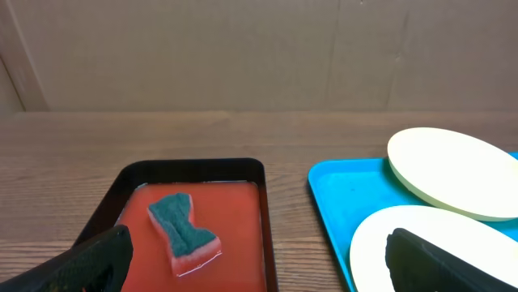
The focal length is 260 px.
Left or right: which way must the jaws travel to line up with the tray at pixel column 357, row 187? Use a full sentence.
Relative to the end effector, the tray at pixel column 357, row 187 falls on the right.
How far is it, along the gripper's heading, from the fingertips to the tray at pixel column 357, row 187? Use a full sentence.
Moving straight along its axis, the tool tip reaches the level of the tray at pixel column 357, row 187 after 0.237 m.
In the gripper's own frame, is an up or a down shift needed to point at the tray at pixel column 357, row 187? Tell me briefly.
Go down.
